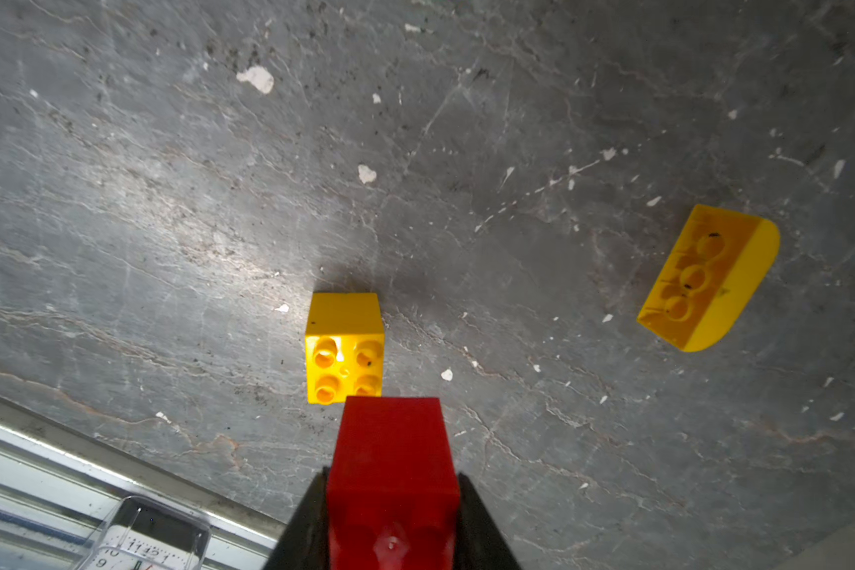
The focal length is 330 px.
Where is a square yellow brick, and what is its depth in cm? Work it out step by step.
Position in the image: (344, 324)
Endpoints: (305, 348), (383, 348)
Size in the image = 383 - 305 = 78 px
Actual size ~ 3.1 cm
Distance from the camera = focal length * actual size / size in the image = 330 * 3.1 / 78 = 13.1 cm
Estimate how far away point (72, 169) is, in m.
0.131
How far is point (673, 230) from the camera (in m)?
0.176
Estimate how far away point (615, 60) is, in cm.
14.0
